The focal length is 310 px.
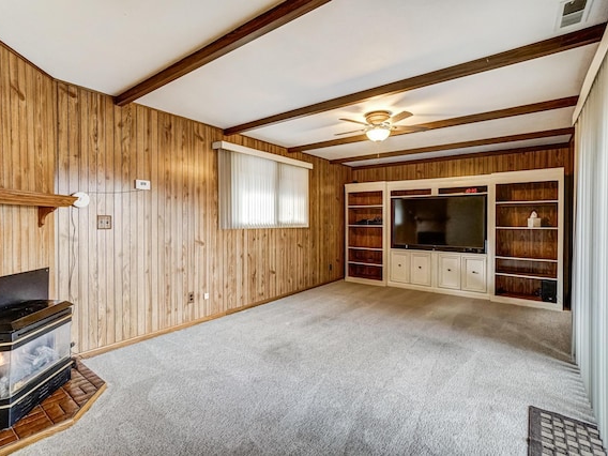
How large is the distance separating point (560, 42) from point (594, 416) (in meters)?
2.66

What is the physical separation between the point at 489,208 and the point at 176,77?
514 centimetres

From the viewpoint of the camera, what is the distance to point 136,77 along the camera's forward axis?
2.92m

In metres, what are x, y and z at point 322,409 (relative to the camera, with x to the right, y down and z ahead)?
(0.14, 1.34, 2.29)

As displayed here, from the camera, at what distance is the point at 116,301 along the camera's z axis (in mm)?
3466

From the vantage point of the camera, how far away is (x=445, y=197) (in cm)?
573

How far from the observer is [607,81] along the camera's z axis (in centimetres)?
194

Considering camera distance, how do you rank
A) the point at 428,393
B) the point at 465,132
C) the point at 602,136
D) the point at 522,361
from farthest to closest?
the point at 465,132 → the point at 522,361 → the point at 428,393 → the point at 602,136

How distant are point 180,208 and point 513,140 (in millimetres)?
5010

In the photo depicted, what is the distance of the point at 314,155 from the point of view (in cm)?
630

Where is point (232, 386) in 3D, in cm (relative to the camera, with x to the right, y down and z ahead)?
(-59, 133, 262)

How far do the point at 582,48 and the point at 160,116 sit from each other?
4.14 metres

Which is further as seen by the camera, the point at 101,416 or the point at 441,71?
the point at 441,71

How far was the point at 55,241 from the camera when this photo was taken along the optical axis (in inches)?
118

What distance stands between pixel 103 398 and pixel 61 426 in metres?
0.37

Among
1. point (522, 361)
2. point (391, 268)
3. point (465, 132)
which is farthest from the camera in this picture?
point (391, 268)

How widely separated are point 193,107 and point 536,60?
342cm

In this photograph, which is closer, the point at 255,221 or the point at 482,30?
the point at 482,30

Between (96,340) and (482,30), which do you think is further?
(96,340)

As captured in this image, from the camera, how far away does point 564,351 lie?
3205 millimetres

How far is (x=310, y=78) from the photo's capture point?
9.44 feet

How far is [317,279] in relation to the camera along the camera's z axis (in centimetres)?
647

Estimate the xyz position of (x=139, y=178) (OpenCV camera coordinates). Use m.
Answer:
(-1.89, -0.57, 3.63)
